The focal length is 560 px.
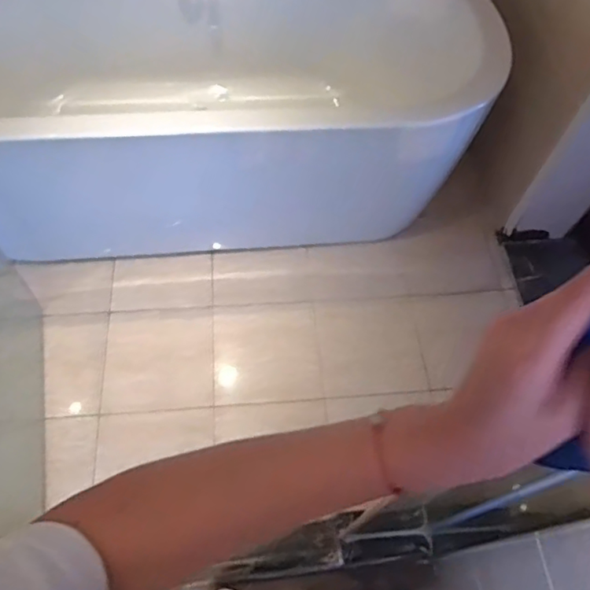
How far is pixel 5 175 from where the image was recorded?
1257mm

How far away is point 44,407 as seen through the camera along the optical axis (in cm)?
144.9

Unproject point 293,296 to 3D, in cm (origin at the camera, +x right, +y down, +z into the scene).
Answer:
(-0.5, 0.1, 165.3)

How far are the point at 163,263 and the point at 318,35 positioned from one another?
81.3cm

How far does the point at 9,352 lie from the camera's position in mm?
1530

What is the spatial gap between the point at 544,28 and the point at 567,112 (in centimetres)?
23.8

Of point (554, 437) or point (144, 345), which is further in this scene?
point (144, 345)

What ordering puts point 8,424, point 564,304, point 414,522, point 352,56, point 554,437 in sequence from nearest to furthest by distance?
point 564,304 < point 554,437 < point 414,522 < point 8,424 < point 352,56

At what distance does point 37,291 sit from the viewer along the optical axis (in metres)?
1.596

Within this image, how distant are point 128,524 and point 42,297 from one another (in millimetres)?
1390

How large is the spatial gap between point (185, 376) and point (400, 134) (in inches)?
33.41

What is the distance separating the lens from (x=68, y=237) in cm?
150.4

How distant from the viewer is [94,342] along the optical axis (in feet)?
5.094

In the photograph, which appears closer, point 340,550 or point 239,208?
point 340,550

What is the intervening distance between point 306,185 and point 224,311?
17.43 inches

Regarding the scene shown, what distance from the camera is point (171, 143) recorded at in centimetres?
137.5

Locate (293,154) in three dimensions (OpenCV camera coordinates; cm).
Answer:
(-0.3, -35.6, 138.0)

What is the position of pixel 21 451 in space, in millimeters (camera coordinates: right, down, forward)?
(-671, 380, 1404)

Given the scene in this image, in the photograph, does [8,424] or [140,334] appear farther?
[140,334]

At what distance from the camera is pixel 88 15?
58.16 inches

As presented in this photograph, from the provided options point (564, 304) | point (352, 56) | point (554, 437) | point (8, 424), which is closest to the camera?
point (564, 304)

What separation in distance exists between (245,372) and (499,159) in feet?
3.332

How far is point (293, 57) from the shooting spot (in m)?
1.617
